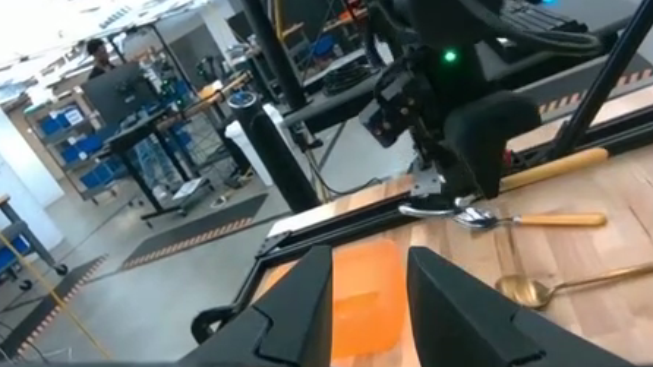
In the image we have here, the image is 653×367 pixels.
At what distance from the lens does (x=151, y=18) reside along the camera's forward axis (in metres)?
5.06

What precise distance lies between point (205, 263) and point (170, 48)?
2.77 metres

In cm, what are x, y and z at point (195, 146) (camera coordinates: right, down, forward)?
(-143.1, -40.0, 518.7)

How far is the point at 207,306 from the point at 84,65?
363.4cm

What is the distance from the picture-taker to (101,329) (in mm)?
3129

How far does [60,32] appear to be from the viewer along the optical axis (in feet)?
16.04

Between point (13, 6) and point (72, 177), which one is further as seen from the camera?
point (72, 177)

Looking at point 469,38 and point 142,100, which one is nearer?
point 469,38

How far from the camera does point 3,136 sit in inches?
198.52

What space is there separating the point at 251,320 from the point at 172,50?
548.5cm

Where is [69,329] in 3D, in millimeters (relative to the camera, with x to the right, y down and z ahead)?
(-1832, 1045, 3364)

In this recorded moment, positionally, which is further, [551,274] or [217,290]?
[217,290]

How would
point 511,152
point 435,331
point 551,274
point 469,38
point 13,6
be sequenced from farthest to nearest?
1. point 13,6
2. point 511,152
3. point 551,274
4. point 469,38
5. point 435,331

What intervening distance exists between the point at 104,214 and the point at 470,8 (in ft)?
19.91

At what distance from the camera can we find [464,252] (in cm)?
60.8

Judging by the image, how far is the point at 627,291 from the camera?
1.429 feet

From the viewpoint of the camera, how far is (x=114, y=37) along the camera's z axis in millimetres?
5016

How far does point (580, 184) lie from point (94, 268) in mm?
4644

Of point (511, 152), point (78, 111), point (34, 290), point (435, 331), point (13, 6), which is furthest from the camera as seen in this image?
point (78, 111)

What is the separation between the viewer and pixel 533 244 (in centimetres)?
55.5

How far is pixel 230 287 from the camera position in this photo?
9.283ft

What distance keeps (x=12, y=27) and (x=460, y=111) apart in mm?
5719

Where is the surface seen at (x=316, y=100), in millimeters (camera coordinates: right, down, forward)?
(-23, -205, 1170)
